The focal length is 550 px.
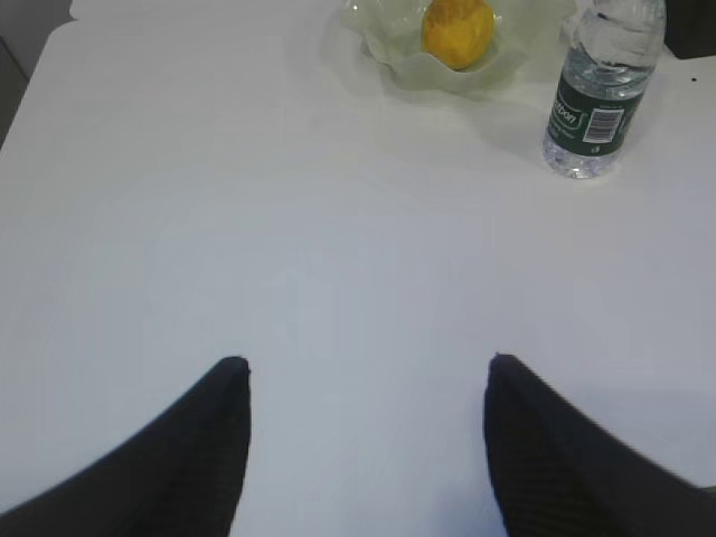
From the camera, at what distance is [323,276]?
1.295 feet

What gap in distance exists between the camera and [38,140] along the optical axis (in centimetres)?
50.6

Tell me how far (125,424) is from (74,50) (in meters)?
0.433

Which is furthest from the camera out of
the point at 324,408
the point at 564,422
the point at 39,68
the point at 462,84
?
the point at 39,68

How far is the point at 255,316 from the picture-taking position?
0.379 metres

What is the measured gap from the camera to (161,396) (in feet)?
1.144

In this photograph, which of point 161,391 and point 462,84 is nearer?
point 161,391

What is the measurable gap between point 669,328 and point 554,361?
80 mm

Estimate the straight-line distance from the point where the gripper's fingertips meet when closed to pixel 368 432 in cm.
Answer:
21.9

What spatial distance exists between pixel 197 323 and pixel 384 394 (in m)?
0.138

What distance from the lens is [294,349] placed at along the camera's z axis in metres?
0.362

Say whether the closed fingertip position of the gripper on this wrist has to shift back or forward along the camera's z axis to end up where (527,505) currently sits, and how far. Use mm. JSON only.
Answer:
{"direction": "back", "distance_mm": 25}

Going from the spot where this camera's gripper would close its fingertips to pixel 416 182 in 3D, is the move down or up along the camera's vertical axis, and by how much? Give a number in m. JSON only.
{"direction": "up", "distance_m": 0.086}

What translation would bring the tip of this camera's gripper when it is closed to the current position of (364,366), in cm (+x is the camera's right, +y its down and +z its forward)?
(0.1, 4.3, 23.1)

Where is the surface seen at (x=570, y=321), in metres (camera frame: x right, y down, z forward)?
(0.138, 0.047, 0.362)

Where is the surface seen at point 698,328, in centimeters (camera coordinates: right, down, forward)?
(21.7, 5.0, 35.4)

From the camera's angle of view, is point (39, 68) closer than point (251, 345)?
No

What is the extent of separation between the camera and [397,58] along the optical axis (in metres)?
0.535

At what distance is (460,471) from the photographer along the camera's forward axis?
31.0 cm

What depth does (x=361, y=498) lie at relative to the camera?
305 mm

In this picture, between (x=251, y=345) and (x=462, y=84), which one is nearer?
(x=251, y=345)

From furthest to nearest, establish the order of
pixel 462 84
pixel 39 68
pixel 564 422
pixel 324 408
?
pixel 39 68, pixel 462 84, pixel 324 408, pixel 564 422

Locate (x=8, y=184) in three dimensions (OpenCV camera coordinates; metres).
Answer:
(-0.299, -0.056, 0.475)

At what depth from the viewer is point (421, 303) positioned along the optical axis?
1.235 ft

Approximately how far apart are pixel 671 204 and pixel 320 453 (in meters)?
0.314

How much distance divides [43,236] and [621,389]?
16.87 inches

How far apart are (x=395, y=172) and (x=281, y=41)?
0.224m
